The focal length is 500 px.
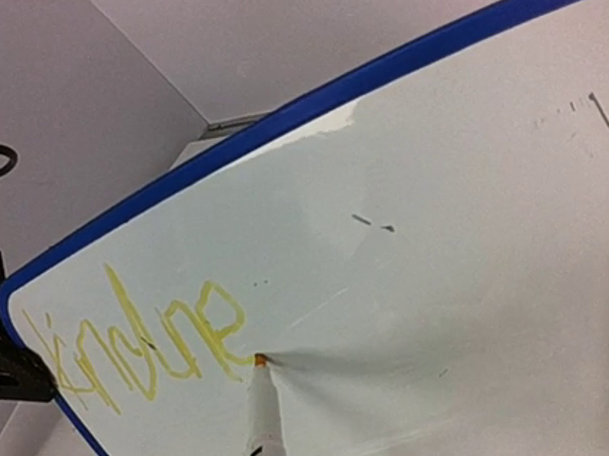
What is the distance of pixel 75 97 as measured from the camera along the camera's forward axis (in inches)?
25.19

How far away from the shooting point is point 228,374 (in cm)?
14.8

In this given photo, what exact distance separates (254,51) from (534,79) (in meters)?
0.539

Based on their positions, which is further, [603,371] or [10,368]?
[10,368]

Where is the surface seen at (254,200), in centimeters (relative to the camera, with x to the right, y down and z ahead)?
(-1.3, -0.7, 12.4)

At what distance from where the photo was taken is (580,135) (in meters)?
0.097

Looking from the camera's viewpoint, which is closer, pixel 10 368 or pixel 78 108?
pixel 10 368

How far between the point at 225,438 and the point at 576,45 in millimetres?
157

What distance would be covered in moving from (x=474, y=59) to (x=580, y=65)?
0.077ft

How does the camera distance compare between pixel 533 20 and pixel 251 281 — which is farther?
pixel 251 281

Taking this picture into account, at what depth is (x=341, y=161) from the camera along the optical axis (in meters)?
0.114

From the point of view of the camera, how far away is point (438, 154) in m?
0.108

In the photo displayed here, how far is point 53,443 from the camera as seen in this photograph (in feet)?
1.497

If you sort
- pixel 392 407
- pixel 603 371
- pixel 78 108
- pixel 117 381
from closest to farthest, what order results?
pixel 603 371, pixel 392 407, pixel 117 381, pixel 78 108

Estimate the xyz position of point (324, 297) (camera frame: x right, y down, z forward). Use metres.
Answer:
(0.005, 0.018, 0.128)

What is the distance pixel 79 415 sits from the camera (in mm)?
182

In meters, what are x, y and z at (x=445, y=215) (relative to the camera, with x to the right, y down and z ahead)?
(0.033, -0.003, 0.112)

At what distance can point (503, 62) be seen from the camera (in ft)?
0.315

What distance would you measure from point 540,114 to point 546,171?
0.013 m

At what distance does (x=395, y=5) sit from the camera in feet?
1.431

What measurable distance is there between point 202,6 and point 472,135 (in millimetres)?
545

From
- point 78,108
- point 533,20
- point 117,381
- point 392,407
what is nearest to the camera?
point 533,20

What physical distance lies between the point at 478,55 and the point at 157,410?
0.152 metres
